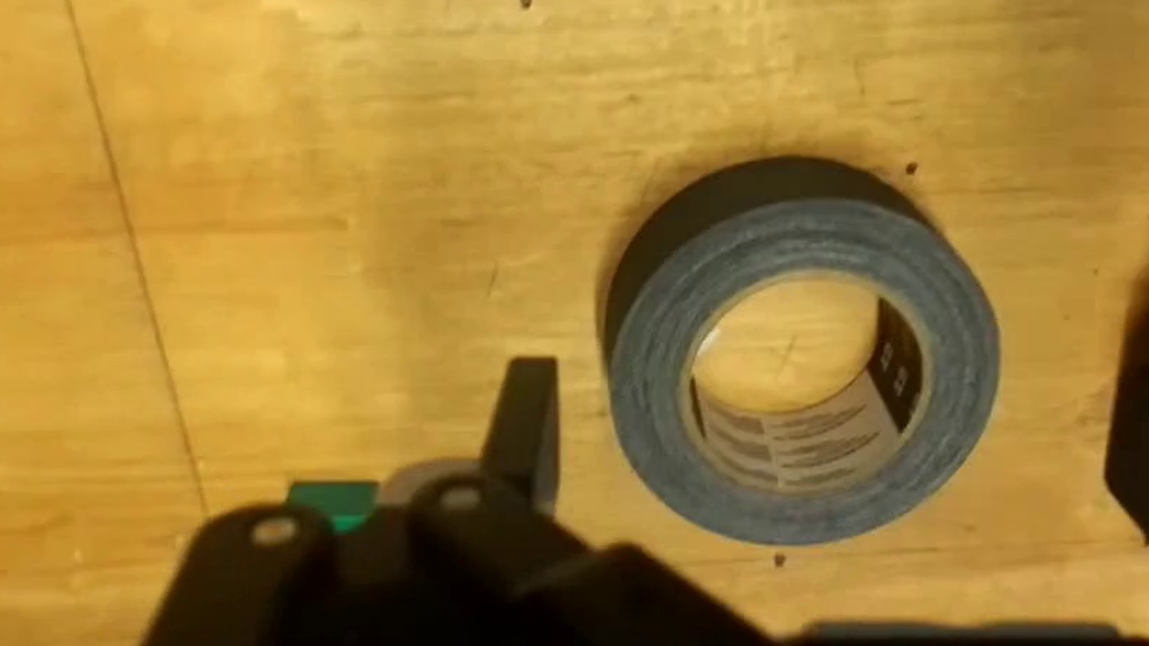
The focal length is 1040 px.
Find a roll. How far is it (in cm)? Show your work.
Location: (802, 476)
Edges: (608, 373), (994, 326)
Span in the image = sqrt((994 - 608)**2 + (373 - 326)**2) = 389 px
Physical span ~ 12.3 cm
Depth = focal length * physical span / span in the image = 1040 * 12.3 / 389 = 32.9 cm
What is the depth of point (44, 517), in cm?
39.9
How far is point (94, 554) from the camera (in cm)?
40.6
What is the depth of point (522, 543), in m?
0.11
